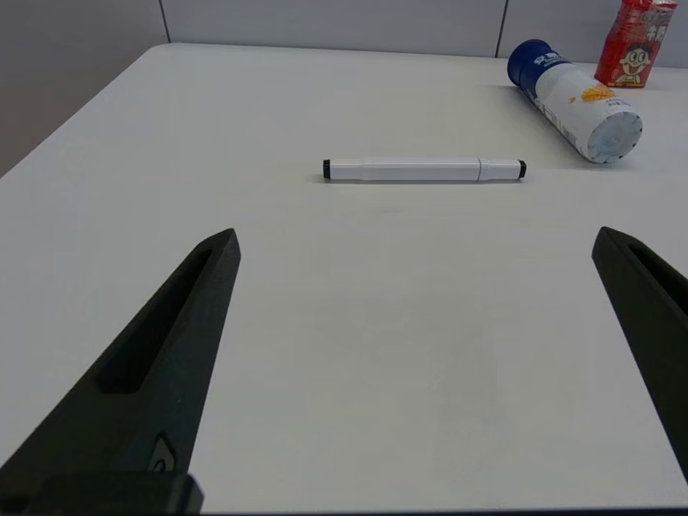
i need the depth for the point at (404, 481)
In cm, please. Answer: 17.6 centimeters
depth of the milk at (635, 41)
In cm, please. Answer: 46.8 centimeters
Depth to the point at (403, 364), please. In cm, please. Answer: 21.8 centimeters
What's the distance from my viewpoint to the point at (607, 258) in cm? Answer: 11.2 centimeters
